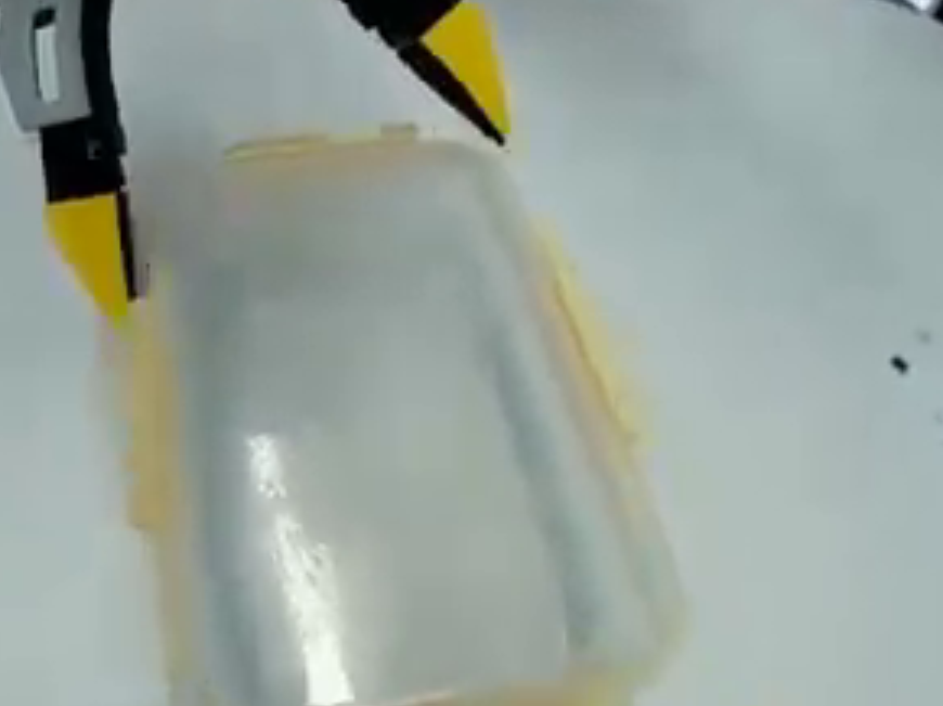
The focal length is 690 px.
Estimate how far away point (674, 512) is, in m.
0.229
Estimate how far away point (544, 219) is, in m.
0.297
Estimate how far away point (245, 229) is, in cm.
28.0
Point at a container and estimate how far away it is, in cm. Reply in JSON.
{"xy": [395, 515], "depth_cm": 22.1}
